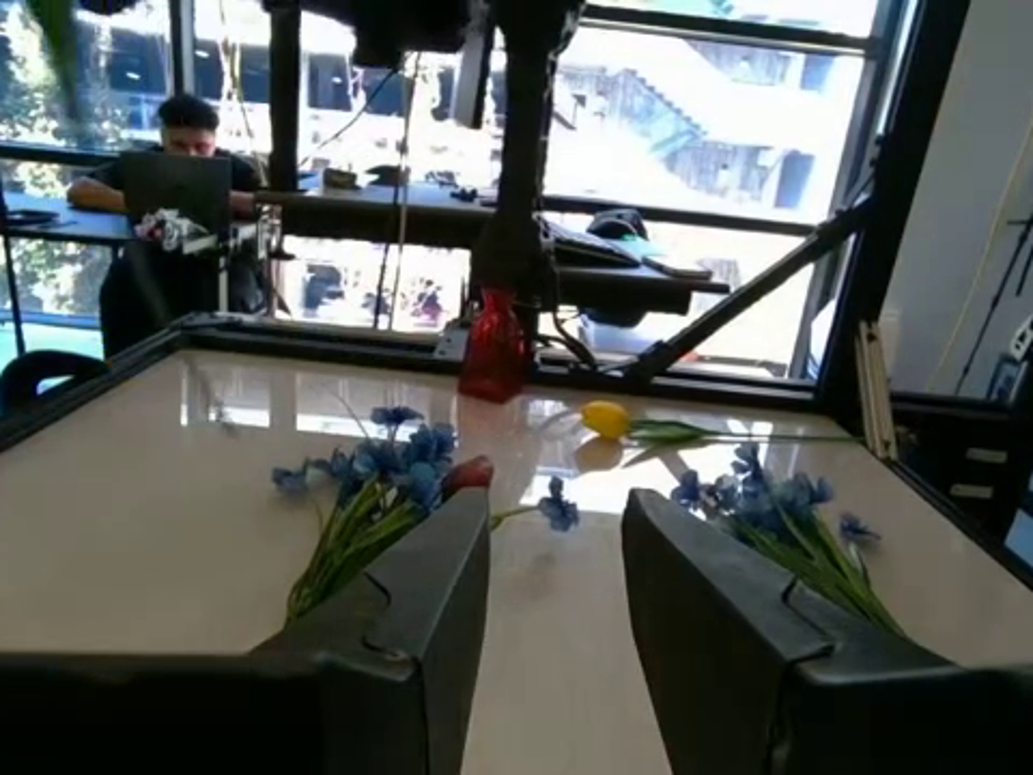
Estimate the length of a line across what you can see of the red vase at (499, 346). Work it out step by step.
True size ≈ 5.7 cm
Edges: (469, 339), (523, 352)
Size in the image = √((523 - 469)² + (352 - 339)²) = 56 px
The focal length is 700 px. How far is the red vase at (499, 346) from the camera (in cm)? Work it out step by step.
Distance from the camera = focal length · true size / size in the image = 700 · 5.7 / 56 = 71.2 cm
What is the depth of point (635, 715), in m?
0.32
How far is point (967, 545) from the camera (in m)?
0.51
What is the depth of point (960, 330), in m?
3.20
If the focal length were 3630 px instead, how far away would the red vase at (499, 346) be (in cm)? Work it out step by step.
Distance from the camera = focal length · true size / size in the image = 3630 · 5.7 / 56 = 369.5 cm
